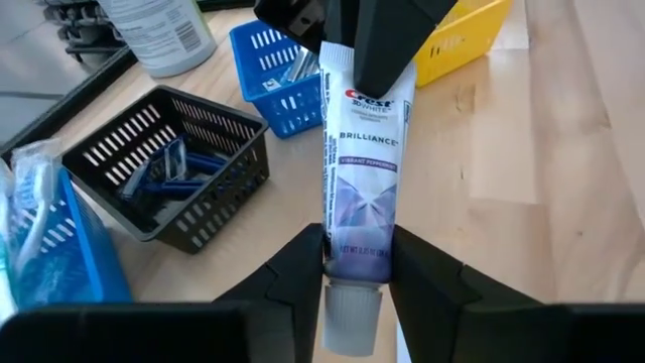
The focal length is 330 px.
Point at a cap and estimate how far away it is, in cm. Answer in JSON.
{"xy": [353, 301], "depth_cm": 9.6}
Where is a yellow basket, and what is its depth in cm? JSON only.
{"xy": [462, 38], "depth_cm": 27.9}
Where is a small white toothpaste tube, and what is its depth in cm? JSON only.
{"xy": [366, 121], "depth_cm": 10.1}
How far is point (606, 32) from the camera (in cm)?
30.4
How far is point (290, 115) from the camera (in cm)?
27.8
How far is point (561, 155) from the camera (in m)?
0.23
